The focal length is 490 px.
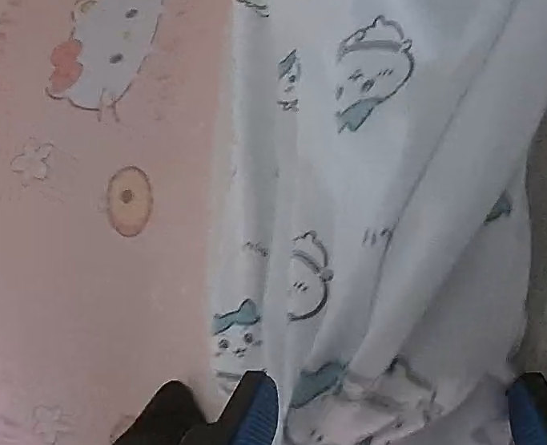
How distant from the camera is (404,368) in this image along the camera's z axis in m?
0.108

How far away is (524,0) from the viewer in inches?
3.60

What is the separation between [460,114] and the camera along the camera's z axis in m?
0.100

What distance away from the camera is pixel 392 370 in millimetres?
108

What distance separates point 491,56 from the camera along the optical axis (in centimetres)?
9.6

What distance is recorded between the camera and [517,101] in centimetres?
9.5

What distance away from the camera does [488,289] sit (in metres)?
0.106

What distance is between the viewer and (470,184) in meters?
0.098
